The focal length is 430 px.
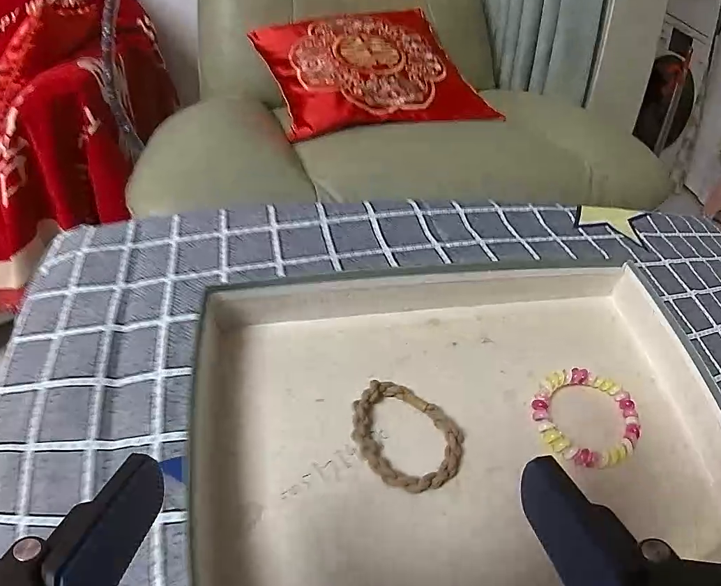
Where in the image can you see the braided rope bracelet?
(408,438)

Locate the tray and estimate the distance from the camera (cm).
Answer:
(476,284), 26.1 cm

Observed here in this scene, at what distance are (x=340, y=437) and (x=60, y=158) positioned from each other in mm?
674

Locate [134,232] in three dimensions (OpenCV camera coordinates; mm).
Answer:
(-182, -52, 313)

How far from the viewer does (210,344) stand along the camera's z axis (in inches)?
8.49

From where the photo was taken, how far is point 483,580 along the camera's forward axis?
14.9 cm

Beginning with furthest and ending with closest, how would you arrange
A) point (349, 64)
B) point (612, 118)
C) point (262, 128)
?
point (612, 118) → point (349, 64) → point (262, 128)

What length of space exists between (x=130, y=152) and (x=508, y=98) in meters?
0.817

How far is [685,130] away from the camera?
158.6cm

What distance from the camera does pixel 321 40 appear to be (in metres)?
0.767

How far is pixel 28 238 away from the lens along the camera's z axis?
0.584 meters

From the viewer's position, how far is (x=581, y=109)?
85.1cm

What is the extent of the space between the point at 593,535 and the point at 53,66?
989 mm

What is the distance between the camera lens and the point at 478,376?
230 mm

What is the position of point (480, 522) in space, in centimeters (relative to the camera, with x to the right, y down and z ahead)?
(5.6, 10.2, 16.9)

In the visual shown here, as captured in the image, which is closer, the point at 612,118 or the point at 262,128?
the point at 262,128

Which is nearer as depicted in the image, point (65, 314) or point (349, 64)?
point (65, 314)

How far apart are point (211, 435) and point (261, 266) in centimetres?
14.0

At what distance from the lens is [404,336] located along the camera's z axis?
24.8cm
